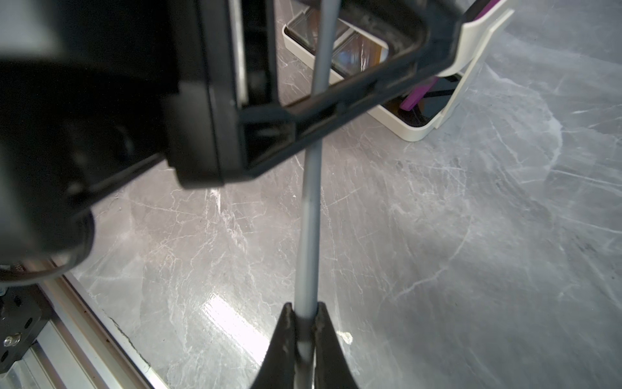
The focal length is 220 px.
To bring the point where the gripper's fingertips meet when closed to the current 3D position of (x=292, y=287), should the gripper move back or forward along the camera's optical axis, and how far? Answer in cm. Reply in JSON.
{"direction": "forward", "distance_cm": 10.9}

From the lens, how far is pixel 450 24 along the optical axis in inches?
2.67

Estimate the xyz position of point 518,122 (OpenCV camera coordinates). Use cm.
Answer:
(20.8, -6.0, 21.0)

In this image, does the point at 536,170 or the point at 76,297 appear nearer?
the point at 536,170

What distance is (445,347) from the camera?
167mm

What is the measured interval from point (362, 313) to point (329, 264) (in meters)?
0.046

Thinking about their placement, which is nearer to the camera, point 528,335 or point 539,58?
point 528,335

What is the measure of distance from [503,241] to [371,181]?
0.381ft

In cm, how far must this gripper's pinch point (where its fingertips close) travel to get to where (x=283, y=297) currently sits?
11.7

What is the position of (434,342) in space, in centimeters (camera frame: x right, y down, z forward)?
(10.2, 11.1, 17.0)

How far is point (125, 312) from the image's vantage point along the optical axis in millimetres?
230

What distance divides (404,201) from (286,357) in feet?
0.587

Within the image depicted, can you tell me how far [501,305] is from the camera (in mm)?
169

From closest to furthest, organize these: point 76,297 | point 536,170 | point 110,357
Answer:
point 536,170
point 110,357
point 76,297

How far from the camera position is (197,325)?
0.691ft

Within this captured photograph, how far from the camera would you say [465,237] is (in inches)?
7.42

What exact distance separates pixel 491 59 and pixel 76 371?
53.3cm

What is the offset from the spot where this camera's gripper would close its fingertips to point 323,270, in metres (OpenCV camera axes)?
(0.018, 0.020, 0.108)

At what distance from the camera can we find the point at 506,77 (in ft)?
0.748

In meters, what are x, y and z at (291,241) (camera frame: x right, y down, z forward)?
(-0.013, 0.048, 0.218)

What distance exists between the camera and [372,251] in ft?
0.655

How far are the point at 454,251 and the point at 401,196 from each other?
0.198 feet

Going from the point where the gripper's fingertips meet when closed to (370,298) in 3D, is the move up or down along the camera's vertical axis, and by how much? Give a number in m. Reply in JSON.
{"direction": "down", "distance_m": 0.037}

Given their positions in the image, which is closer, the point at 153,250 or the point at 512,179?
the point at 512,179

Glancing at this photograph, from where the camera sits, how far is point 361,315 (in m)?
0.186

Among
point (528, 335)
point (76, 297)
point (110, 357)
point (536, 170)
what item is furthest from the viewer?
point (76, 297)

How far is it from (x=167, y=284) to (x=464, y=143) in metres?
0.332
